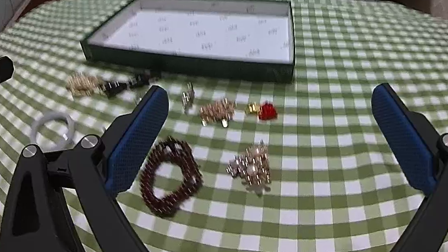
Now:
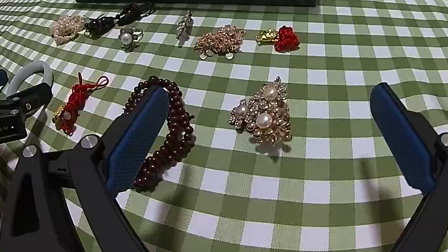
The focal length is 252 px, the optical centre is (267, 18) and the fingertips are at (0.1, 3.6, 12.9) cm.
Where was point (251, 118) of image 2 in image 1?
[243, 168]
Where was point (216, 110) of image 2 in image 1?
[217, 162]
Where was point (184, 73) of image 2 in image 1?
[191, 134]
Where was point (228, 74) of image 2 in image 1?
[224, 137]
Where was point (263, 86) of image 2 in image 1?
[250, 146]
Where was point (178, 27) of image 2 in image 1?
[183, 97]
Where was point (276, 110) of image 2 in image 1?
[260, 163]
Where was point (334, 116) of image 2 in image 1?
[301, 168]
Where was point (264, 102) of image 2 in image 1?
[251, 157]
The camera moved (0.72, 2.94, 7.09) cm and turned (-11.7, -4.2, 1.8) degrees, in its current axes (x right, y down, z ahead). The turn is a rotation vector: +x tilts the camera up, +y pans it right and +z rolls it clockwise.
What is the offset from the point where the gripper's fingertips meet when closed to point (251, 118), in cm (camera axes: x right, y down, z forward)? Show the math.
Match in image 1: (243, 168)
Lens distortion: too large to triangulate
Estimated depth ~ 14.5 cm
Right of the camera ~ -1.0 cm
Down from the camera ~ 6.1 cm
Offset = (right, down, depth) - fingertips = (-1.0, 6.1, 14.5) - (0.1, 3.6, 12.9) = (-1.1, 2.5, 1.6) cm
Between the fingers? no
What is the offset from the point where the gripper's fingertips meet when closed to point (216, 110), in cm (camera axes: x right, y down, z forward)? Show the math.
Match in image 1: (217, 162)
Lens distortion: too large to triangulate
Estimated depth ~ 16.0 cm
Right of the camera ~ -3.5 cm
Down from the camera ~ 6.2 cm
Offset = (right, down, depth) - fingertips = (-3.5, 6.2, 16.0) - (0.1, 3.6, 12.9) = (-3.6, 2.6, 3.1) cm
Between the fingers? no
